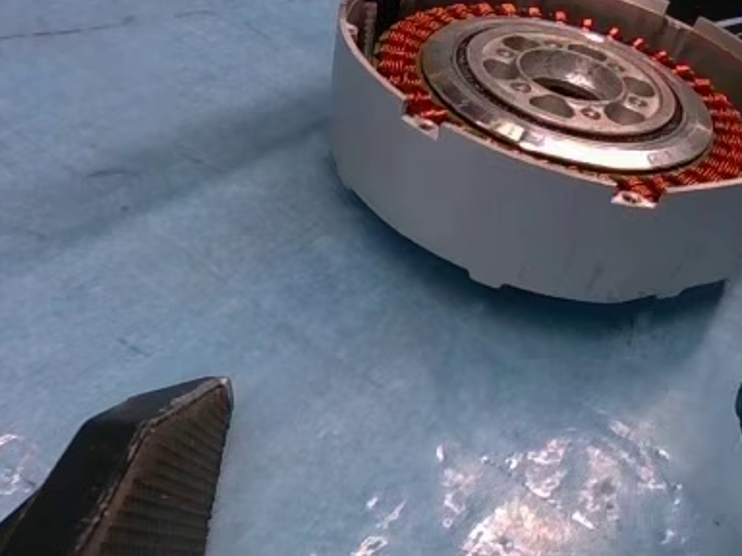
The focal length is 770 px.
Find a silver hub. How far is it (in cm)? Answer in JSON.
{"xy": [569, 95], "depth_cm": 14.8}
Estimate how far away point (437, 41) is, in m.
0.150
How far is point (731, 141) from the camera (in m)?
0.148
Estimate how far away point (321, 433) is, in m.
0.113
